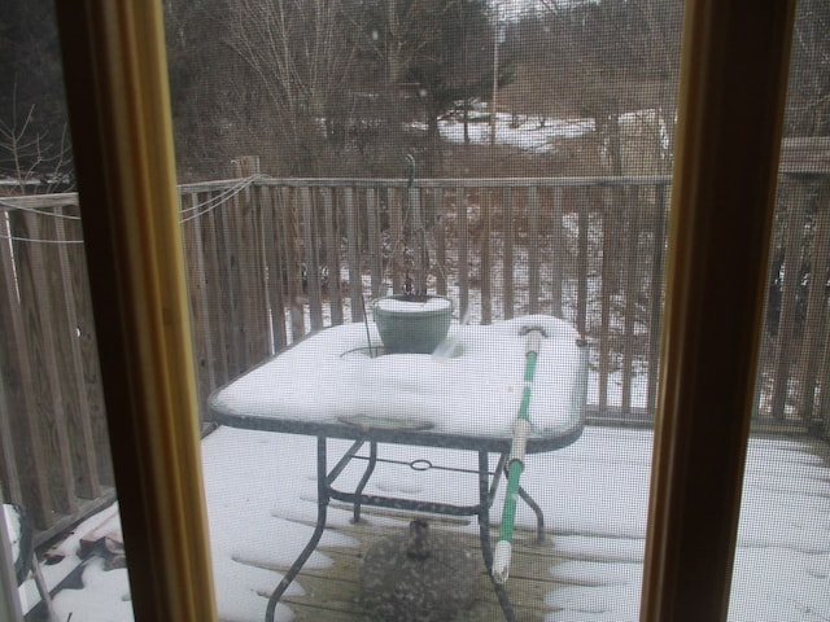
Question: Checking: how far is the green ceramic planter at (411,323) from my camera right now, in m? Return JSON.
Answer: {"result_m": 2.229}

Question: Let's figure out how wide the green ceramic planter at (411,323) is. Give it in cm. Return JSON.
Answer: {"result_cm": 22.0}

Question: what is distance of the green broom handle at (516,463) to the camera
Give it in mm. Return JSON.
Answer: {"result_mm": 2176}

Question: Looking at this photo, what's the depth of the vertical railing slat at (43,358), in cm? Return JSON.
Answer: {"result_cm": 250.2}

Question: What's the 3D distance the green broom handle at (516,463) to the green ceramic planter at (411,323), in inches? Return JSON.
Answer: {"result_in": 20.1}

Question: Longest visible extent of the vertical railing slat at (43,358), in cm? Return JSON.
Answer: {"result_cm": 100.6}

